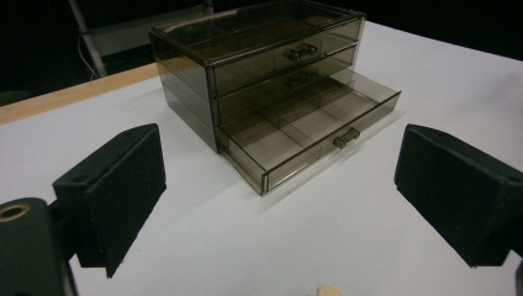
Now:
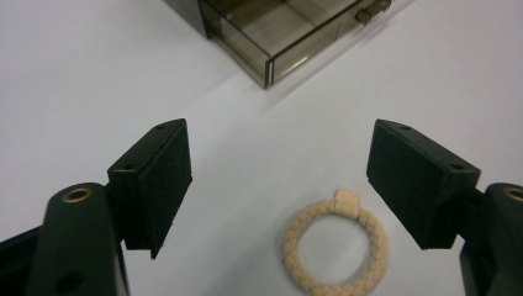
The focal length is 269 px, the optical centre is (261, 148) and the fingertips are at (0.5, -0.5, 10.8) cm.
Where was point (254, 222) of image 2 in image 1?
out of view
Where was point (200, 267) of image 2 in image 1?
out of view
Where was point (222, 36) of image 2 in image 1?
[229, 152]
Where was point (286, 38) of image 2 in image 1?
[280, 157]
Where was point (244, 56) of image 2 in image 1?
[245, 168]
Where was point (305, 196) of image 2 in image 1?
[291, 290]
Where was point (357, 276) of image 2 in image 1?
out of view
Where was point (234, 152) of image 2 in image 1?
[231, 248]
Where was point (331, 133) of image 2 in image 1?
[315, 236]
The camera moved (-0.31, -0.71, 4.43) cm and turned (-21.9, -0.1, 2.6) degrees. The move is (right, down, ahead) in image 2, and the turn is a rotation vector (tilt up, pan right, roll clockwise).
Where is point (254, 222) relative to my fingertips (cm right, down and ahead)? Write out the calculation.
Same point in image 1: out of view, so can't triangulate
Depth by eye: about 16.7 cm
Right of the camera = (x - centre x) * depth / focal length = (254 - 261) * 16.7 / 269 = -0.4 cm
Down from the camera = (y - centre y) * depth / focal length = (222 - 148) * 16.7 / 269 = 4.6 cm
Offset = (right, down, depth) - fingertips = (-0.4, 4.6, 16.7) - (0.5, -0.5, 10.8) = (-0.9, 5.1, 5.9) cm
Between the fingers? no
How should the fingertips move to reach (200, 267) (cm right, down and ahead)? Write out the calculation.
Same point in image 1: out of view, so can't triangulate
Depth by eye: about 15.7 cm
Right of the camera = (x - centre x) * depth / focal length = (200 - 261) * 15.7 / 269 = -3.6 cm
Down from the camera = (y - centre y) * depth / focal length = (267 - 148) * 15.7 / 269 = 6.9 cm
Offset = (right, down, depth) - fingertips = (-3.6, 6.9, 15.7) - (0.5, -0.5, 10.8) = (-4.1, 7.4, 4.9) cm
Between the fingers? no
